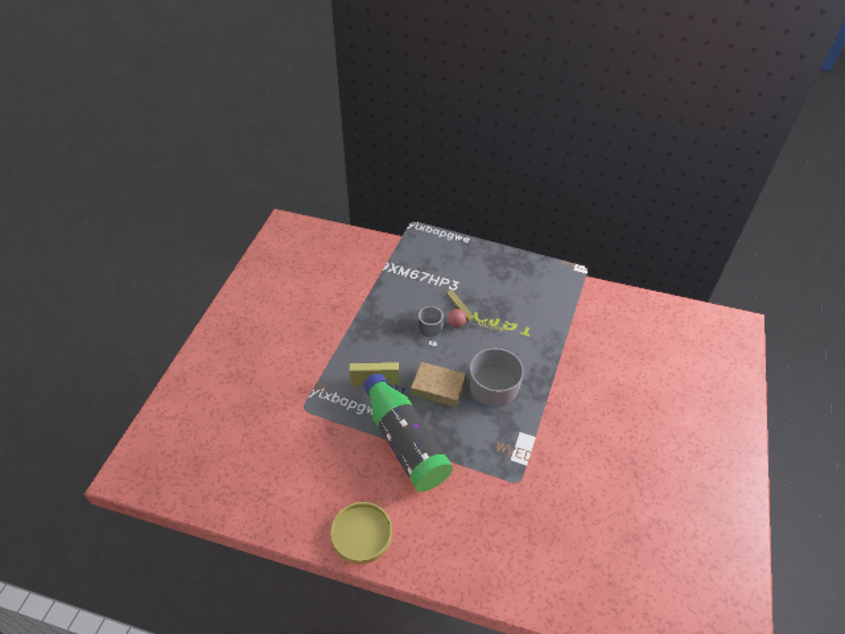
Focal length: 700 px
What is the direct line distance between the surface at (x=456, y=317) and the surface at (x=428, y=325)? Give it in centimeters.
around 4.4 centimetres
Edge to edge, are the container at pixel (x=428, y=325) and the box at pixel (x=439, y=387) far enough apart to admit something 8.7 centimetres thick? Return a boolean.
false
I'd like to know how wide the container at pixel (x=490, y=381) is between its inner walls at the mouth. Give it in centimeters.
around 6.7 centimetres
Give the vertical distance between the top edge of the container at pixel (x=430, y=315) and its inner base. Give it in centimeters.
around 2.3 centimetres
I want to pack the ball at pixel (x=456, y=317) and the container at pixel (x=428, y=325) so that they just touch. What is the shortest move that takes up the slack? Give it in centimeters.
around 0.8 centimetres
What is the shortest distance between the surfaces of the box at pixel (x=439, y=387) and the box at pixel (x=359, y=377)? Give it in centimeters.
around 2.0 centimetres
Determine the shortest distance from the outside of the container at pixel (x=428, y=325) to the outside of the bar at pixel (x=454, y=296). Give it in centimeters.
around 3.8 centimetres
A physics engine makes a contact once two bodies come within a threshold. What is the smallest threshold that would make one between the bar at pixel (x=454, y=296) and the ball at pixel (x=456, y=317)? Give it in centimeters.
around 0.7 centimetres
